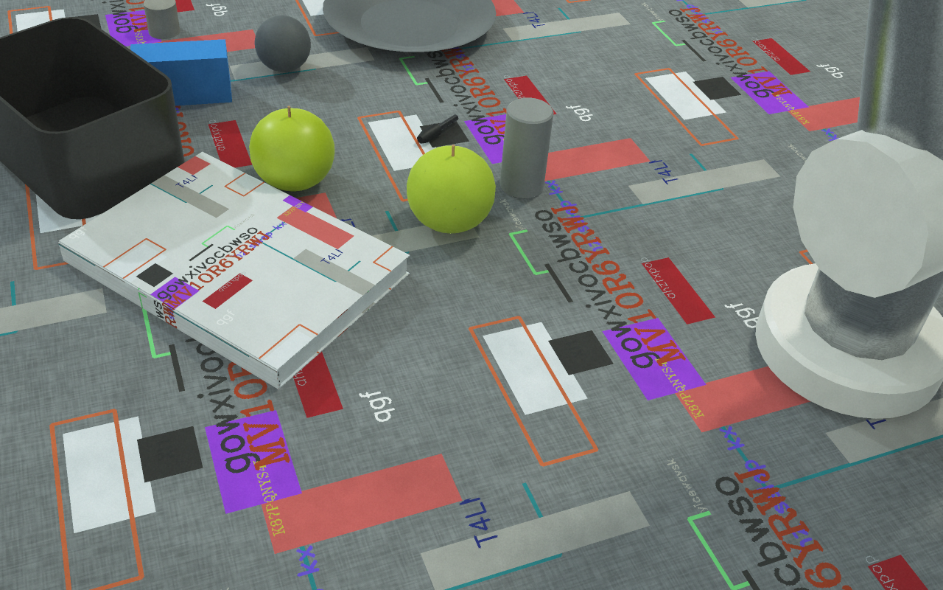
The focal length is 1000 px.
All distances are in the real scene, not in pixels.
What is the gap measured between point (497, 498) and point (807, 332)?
270mm

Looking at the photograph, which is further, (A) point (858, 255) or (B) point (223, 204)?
(B) point (223, 204)

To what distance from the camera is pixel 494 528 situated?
2.127ft

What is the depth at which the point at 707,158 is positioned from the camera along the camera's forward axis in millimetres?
970

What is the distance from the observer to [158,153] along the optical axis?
0.869 metres

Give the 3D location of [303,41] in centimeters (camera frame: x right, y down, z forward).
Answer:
(-17.0, -25.5, 101.2)

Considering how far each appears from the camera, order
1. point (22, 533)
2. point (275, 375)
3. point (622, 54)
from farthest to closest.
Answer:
1. point (622, 54)
2. point (275, 375)
3. point (22, 533)

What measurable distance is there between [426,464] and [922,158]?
374 mm

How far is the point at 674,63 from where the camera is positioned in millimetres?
1100

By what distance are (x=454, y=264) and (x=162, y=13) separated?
18.46 inches

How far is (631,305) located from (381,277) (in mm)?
203

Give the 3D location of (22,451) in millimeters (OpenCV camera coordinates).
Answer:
(-301, 105, 672)

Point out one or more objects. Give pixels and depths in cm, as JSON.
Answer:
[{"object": "block", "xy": [191, 69], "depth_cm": 96.2}, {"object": "ball", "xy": [282, 43], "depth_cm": 100.1}]

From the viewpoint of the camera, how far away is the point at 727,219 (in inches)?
35.49

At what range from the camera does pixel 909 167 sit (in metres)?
0.614

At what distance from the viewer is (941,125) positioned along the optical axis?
0.615m

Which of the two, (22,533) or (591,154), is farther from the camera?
(591,154)

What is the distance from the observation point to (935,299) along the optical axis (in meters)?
0.711
